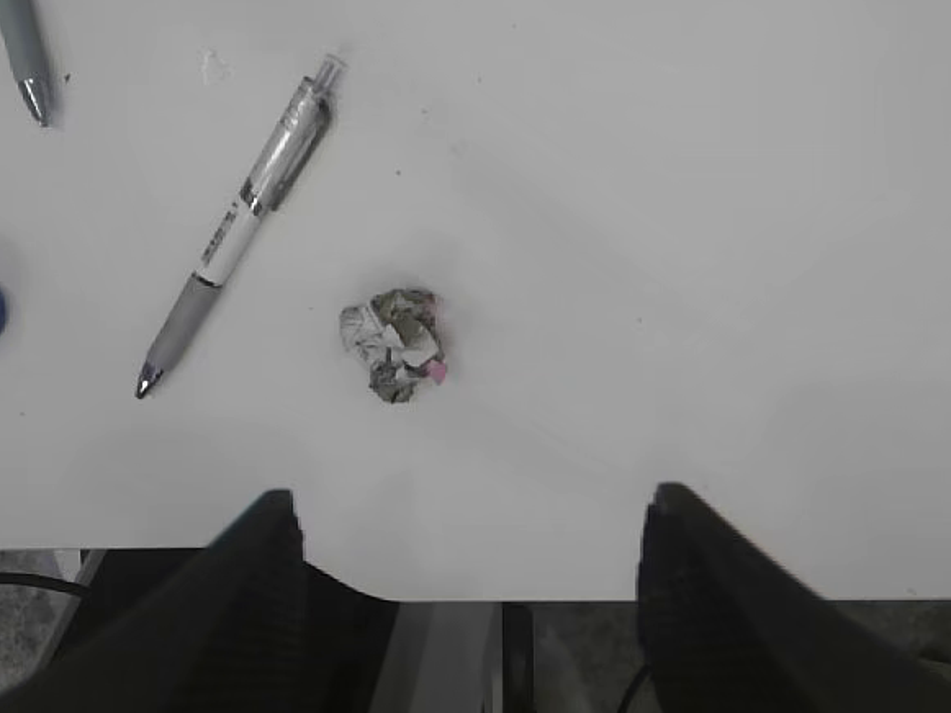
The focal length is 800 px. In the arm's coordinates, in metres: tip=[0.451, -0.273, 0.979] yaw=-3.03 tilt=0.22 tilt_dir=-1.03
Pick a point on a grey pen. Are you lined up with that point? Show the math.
Grey pen: pixel (301, 126)
Where the gripper would land: (502, 296)
Error right in the picture ≈ -0.074 m
Error up in the picture ≈ 0.062 m
Picture right, in the arm's axes = (cos(yaw), sin(yaw)) = (cos(-3.03), sin(-3.03)) = (-0.994, -0.111)
Picture up, in the arm's axes = (-sin(yaw), cos(yaw)) = (0.111, -0.994)
Move = error right × picture right + error up × picture up = -0.074 × (-0.994, -0.111) + 0.062 × (0.111, -0.994) = (0.080, -0.053) m
New position = tip + move = (0.451, -0.273) + (0.080, -0.053) = (0.531, -0.326) m
Distance to move = √(0.080² + (-0.053)²) = 0.096 m
Lined up (within 0.02 m)? 0.096 ≥ 0.02, so no
